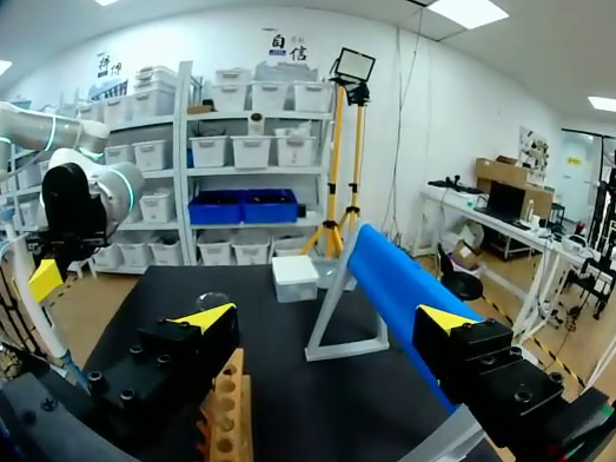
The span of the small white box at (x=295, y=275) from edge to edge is 10 cm.
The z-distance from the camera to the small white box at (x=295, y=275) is 60 cm.
